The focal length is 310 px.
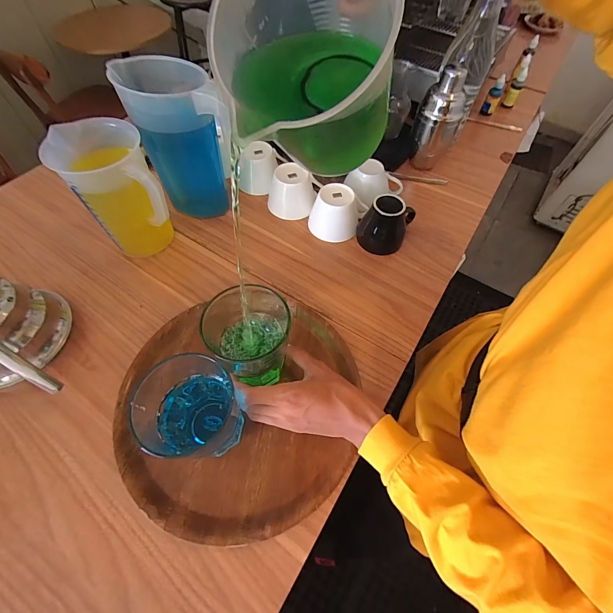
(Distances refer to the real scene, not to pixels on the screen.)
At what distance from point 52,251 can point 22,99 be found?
71.18 inches

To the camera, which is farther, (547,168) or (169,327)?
(547,168)

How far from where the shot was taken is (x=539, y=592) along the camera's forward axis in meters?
0.23

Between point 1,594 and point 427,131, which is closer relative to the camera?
point 1,594

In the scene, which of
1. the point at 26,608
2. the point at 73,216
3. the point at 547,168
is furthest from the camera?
the point at 547,168

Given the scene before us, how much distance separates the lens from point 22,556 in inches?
12.49

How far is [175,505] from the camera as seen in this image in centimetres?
33.6

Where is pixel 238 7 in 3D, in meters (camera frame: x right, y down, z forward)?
(-0.044, -0.193, 0.203)

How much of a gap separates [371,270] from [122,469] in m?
0.43

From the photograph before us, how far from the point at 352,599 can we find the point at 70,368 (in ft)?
4.00

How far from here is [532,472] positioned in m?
0.23

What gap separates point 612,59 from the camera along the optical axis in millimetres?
307

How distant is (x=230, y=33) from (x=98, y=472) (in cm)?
44.1

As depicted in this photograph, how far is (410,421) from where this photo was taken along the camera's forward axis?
1.627ft

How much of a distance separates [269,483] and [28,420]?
305 mm

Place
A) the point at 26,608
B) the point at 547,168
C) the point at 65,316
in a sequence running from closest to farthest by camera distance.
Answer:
1. the point at 26,608
2. the point at 65,316
3. the point at 547,168

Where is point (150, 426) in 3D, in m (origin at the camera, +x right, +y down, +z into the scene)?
(-0.180, 0.138, 0.361)

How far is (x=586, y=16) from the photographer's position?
11.15 inches

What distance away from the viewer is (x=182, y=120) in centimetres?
41.5

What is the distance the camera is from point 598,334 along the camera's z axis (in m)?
0.21

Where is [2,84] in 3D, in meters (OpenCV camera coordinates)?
(-1.500, -1.092, 1.545)

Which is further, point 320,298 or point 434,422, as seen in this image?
point 320,298

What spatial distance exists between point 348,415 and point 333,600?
1.15 meters
